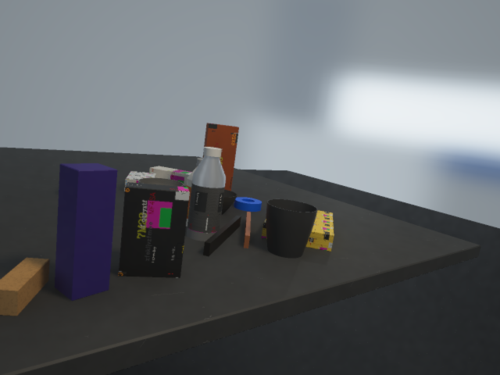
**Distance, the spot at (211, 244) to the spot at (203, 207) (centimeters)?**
7.8

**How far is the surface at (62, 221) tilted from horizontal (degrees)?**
90

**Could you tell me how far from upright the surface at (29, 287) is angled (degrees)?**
0

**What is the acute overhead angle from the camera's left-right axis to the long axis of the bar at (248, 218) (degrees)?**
89

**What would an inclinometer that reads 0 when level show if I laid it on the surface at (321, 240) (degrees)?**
90

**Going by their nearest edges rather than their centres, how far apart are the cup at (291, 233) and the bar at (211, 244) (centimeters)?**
7.0

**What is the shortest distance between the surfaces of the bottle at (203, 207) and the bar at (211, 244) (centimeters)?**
0.5

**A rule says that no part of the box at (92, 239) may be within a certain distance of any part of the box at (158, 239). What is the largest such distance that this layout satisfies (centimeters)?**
2.9

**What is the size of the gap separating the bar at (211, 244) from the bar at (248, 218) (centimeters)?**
1.1

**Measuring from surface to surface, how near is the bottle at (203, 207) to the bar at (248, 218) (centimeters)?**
4.6

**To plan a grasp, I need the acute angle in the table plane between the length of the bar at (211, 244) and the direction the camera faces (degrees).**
12

